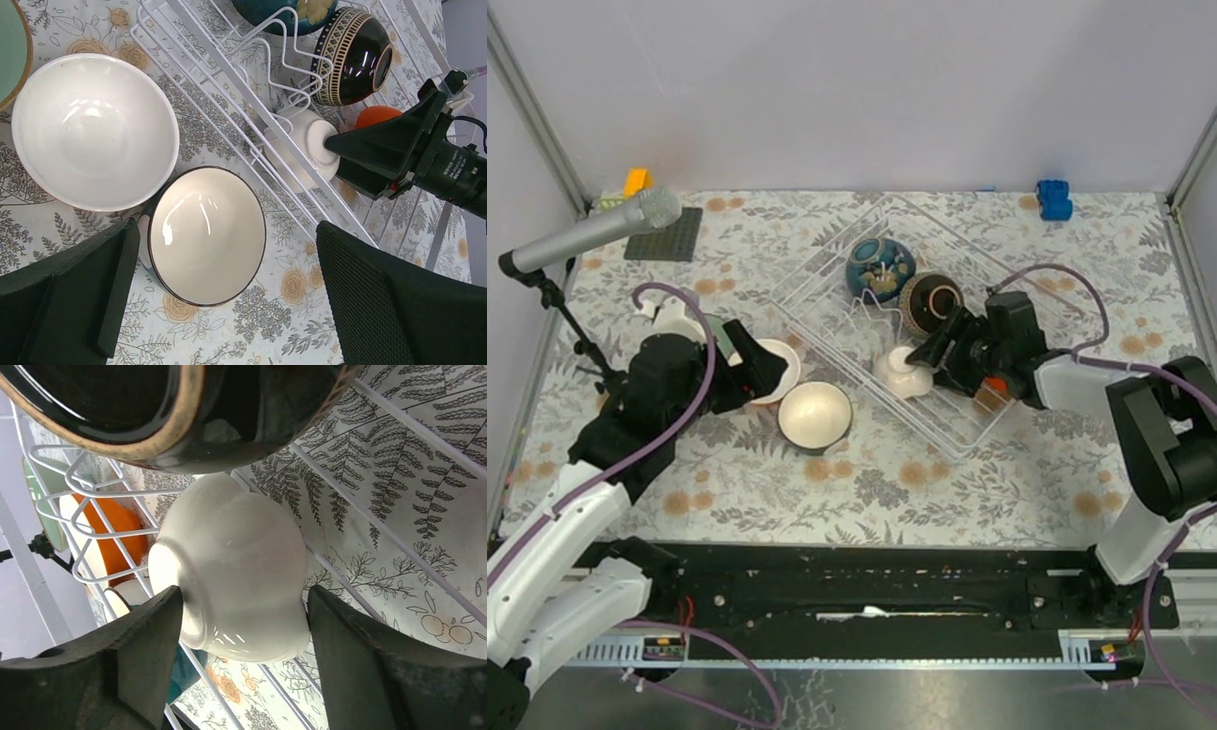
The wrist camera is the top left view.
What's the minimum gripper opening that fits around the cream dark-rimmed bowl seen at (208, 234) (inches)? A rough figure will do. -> ~4 in
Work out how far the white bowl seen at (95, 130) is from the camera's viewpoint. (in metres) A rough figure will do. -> ~0.28 m
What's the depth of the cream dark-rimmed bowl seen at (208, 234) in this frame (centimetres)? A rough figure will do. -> ~34 cm
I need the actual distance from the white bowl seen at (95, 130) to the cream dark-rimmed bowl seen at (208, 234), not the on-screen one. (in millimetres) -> ~147 mm
